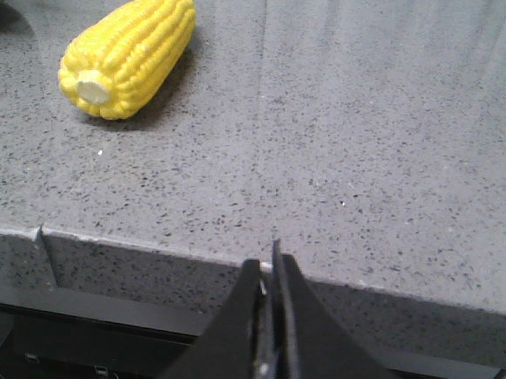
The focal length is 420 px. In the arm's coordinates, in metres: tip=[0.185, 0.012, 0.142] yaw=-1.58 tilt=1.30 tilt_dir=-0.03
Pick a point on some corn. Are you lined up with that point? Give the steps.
Corn: pixel (119, 62)
Where the gripper would land if lowered vertically: (264, 372)
Offset right in the picture: about -0.078 m
Offset up in the picture: about 0.144 m
Picture right, in the arm's axes = (cos(yaw), sin(yaw)) = (cos(-1.58), sin(-1.58)) = (-0.009, -1.000)
Picture up, in the arm's axes = (-sin(yaw), cos(yaw)) = (1.000, -0.009)
Move = offset right * picture right + offset up * picture up = -0.078 * (-0.009, -1.000) + 0.144 * (1.000, -0.009) = (0.145, 0.077) m
New position = tip + move = (0.185, 0.012) + (0.145, 0.077) = (0.330, 0.089) m
Distance to move = sqrt(0.145^2 + 0.077^2) = 0.164 m
Lined up (within 0.02 m)? 0.164 >= 0.02, so no
